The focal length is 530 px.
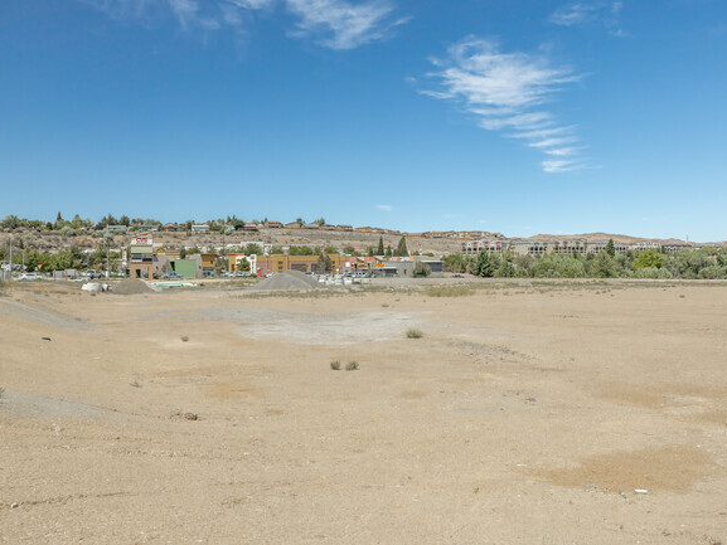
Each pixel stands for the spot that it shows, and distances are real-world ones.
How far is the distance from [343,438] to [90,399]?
5635mm

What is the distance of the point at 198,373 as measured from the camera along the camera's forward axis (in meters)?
17.0

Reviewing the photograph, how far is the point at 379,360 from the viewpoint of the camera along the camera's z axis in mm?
19224

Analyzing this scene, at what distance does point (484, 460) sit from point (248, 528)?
417cm

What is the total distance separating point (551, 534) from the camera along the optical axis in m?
5.87

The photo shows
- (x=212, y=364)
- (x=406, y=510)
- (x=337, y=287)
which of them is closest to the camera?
(x=406, y=510)

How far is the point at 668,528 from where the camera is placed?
19.8ft

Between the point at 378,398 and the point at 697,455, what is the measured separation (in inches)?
269

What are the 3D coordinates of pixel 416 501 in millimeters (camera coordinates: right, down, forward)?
(673, 2912, 6746)

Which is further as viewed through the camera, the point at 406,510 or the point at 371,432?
the point at 371,432

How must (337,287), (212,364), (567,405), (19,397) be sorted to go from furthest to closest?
(337,287)
(212,364)
(567,405)
(19,397)

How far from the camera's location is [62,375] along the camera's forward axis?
13.8 meters

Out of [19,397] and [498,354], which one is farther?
[498,354]

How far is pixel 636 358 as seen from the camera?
1896 centimetres

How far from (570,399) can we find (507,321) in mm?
20216

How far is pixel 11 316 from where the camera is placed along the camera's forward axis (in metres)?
24.8

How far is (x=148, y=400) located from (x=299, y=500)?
7178 mm

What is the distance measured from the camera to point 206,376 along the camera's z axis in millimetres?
16358

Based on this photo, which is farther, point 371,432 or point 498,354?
point 498,354

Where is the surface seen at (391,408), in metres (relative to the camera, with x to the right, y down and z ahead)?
(0.63, 3.10, 12.10)

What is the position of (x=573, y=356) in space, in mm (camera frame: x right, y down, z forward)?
(7817, 3144, 19606)

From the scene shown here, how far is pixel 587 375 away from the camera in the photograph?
628 inches

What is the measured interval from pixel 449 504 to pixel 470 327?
23.5 m
